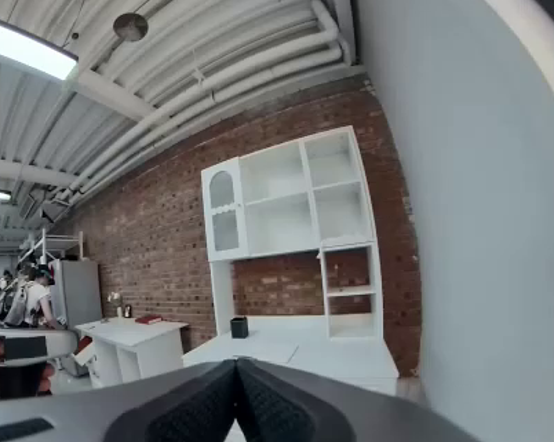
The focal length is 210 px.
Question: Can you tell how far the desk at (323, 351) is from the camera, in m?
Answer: 0.89

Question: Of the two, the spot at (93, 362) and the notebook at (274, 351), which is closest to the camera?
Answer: notebook at (274, 351)

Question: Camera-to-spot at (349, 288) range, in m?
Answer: 1.21

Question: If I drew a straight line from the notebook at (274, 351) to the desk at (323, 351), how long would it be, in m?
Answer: 0.24

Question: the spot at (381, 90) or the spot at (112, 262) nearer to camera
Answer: spot at (381, 90)

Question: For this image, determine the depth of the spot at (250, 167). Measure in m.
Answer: 1.44

